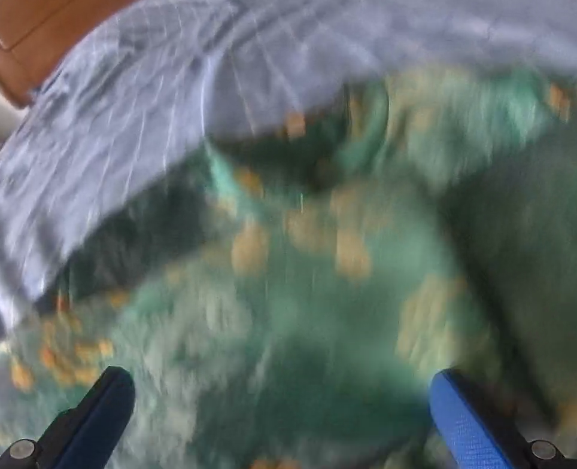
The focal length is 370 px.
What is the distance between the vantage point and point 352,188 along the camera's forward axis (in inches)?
6.99

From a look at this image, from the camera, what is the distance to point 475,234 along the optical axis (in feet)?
0.46

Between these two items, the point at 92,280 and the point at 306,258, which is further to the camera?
the point at 92,280

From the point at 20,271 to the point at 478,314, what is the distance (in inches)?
16.60

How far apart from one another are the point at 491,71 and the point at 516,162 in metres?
0.12

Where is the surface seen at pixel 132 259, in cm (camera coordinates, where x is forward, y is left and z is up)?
(22.2, 10.0, -1.5)

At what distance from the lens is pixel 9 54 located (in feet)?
3.55

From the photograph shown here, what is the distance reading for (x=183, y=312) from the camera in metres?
0.16

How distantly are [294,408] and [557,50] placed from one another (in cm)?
40.1

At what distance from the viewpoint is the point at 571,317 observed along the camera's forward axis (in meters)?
0.10

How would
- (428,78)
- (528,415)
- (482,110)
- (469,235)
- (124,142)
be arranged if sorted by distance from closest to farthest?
(528,415), (469,235), (482,110), (428,78), (124,142)

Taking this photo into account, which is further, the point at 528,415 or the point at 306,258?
the point at 306,258

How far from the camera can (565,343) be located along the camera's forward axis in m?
0.10

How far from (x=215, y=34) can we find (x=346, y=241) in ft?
2.28

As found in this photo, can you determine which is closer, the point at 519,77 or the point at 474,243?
the point at 474,243

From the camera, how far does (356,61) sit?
0.37 m

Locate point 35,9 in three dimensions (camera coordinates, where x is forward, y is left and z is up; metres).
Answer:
(1.010, 0.991, 0.935)

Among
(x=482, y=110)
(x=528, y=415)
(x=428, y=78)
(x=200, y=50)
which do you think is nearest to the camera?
(x=528, y=415)

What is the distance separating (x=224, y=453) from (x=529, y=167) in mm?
184

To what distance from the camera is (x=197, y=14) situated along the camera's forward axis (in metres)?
0.87

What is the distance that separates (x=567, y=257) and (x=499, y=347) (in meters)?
0.05

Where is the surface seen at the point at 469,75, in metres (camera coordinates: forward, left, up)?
(0.231, -0.133, 0.120)

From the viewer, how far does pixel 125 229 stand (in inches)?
9.33
